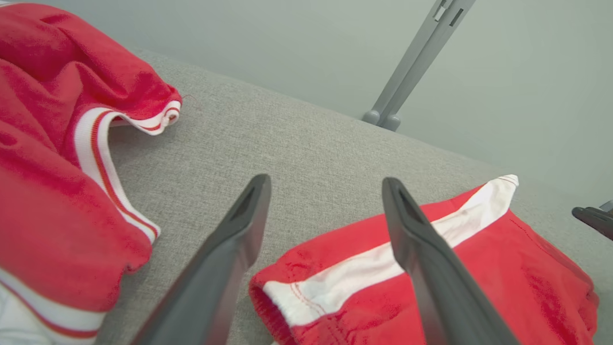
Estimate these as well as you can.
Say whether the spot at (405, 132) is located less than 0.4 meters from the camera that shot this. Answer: no
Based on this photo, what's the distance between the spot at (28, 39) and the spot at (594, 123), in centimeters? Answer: 102.1 centimeters
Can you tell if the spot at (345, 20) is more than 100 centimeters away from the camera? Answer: no
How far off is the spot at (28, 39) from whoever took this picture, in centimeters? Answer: 13.3 centimeters
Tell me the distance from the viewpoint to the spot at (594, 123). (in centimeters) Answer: 65.7 centimeters
